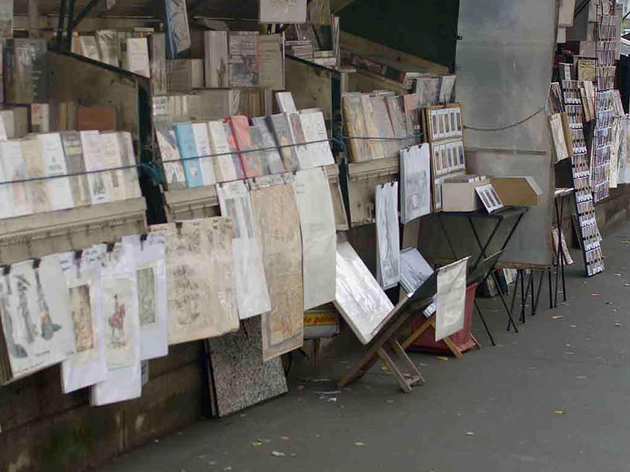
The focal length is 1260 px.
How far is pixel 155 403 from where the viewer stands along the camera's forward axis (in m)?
6.09

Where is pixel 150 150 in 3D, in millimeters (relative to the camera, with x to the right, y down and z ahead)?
(-747, -390, 5674)

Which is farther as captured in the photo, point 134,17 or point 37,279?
point 134,17

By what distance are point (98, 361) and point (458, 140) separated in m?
4.40

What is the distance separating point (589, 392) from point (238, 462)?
2336 mm

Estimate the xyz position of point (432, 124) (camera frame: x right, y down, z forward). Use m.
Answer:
(0.79, -0.76, 8.48)

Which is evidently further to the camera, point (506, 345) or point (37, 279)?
point (506, 345)

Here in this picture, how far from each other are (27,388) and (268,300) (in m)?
1.46

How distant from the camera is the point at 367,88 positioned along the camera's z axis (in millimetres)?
8541

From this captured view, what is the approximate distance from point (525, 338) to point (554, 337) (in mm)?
206

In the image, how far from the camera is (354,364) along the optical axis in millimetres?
7578

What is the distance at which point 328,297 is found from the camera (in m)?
6.82

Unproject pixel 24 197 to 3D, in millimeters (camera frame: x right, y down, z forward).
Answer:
(-1137, -152, 4900)

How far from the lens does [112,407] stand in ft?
19.0

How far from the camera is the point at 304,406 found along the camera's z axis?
6.72 metres

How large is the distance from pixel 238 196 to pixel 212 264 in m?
0.44

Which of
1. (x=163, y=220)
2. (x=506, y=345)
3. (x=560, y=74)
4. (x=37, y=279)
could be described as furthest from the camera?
(x=560, y=74)

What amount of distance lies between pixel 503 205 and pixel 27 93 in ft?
14.1

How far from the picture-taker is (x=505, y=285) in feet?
31.6

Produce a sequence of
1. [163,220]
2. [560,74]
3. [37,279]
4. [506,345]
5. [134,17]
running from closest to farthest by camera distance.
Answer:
[37,279]
[163,220]
[134,17]
[506,345]
[560,74]

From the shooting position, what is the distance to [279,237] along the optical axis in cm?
638

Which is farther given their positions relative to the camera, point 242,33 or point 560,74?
point 560,74

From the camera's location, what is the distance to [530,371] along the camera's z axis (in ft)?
24.9
